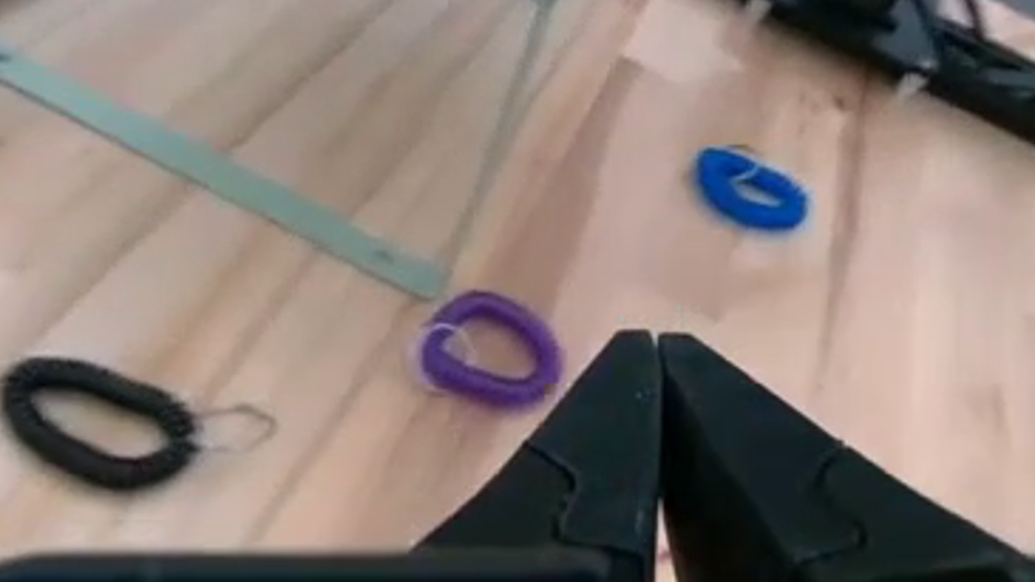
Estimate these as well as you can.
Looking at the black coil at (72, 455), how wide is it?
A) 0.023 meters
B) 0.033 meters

B) 0.033 meters

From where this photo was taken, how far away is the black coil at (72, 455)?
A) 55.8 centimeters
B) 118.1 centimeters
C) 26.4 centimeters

C) 26.4 centimeters

